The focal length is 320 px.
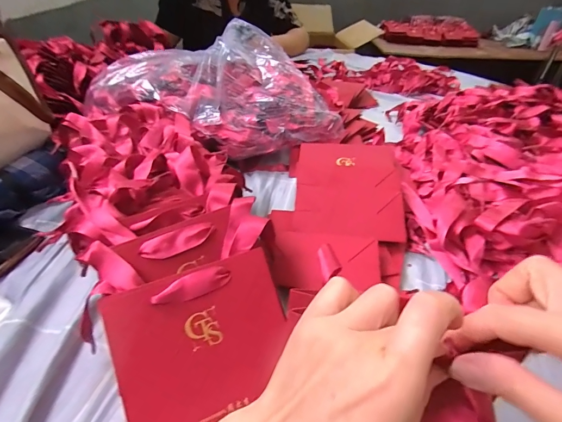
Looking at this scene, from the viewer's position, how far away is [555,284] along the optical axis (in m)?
0.164

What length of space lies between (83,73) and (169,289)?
62.9 cm

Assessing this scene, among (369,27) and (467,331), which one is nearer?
(467,331)

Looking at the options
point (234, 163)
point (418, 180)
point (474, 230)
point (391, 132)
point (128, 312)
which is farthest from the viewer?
point (391, 132)

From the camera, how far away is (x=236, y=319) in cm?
27.8

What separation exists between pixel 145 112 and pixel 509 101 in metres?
0.632

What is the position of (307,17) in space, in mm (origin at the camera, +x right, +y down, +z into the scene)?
(151, -1086, 1790)

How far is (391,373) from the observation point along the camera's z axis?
13.1 cm

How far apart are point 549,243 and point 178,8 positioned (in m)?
1.310

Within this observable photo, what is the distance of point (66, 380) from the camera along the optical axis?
28.1cm

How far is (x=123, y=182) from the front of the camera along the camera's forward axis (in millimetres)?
326

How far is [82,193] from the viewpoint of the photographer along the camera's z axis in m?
0.298

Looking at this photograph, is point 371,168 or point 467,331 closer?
point 467,331

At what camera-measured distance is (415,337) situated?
13.7 centimetres

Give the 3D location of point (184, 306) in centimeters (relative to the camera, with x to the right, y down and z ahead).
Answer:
(-8.0, 7.9, 26.4)

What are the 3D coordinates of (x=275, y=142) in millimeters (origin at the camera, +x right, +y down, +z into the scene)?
(-9, -116, 537)

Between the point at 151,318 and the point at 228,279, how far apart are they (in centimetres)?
6.8

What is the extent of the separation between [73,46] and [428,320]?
0.873m

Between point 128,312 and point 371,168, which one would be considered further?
point 371,168

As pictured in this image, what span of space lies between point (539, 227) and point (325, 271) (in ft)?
0.972

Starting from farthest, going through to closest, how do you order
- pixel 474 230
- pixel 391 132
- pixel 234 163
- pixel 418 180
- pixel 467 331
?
pixel 391 132
pixel 234 163
pixel 418 180
pixel 474 230
pixel 467 331

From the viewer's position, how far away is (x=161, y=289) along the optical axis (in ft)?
0.860

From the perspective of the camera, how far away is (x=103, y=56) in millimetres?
729
